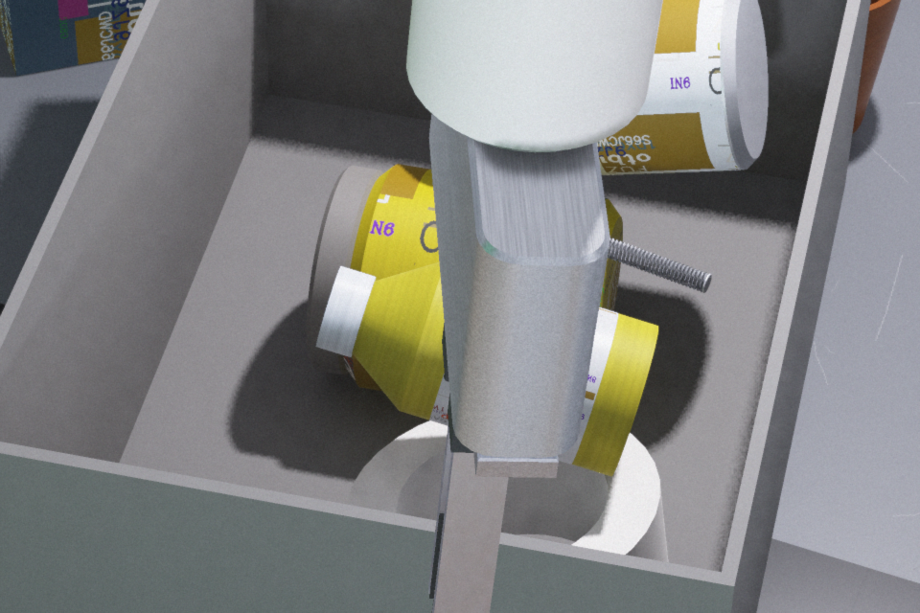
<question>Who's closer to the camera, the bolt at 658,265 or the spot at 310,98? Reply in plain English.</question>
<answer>Comparing the bolt at 658,265 with the spot at 310,98, the nearer to the camera is the bolt at 658,265.</answer>
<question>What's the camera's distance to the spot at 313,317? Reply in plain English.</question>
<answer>The spot at 313,317 sits 1.26 m from the camera.</answer>
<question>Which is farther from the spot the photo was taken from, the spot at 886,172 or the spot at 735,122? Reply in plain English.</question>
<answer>Depth comparison of the spot at 886,172 and the spot at 735,122: the farther is the spot at 886,172.</answer>
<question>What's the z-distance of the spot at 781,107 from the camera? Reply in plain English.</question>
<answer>In camera coordinates, the spot at 781,107 has a depth of 1.37 m.</answer>
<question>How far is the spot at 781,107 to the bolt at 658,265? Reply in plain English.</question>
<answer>Straight-line distance, the spot at 781,107 to the bolt at 658,265: 0.18 m.</answer>
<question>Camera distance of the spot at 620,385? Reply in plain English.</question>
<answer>The depth of the spot at 620,385 is 1.13 m.</answer>
